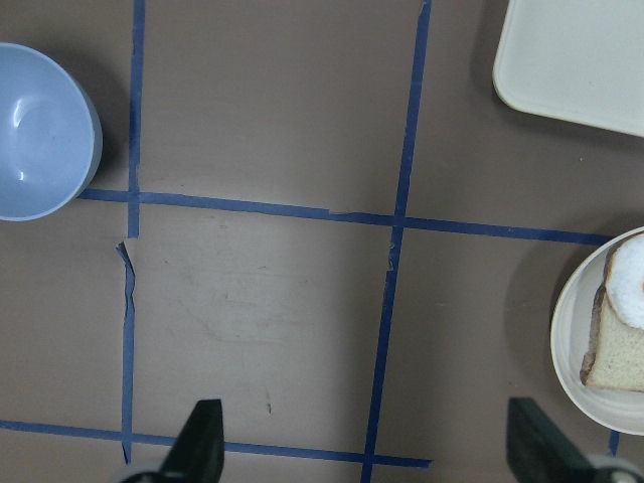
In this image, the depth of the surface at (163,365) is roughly 44 centimeters.
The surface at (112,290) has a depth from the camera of 43 centimeters.
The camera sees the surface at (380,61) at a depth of 40 centimeters.
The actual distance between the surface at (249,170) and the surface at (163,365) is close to 20 centimeters.
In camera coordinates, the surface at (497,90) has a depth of 39 centimeters.
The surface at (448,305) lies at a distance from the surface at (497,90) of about 19 centimeters.
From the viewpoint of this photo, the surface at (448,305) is 44 centimeters away.
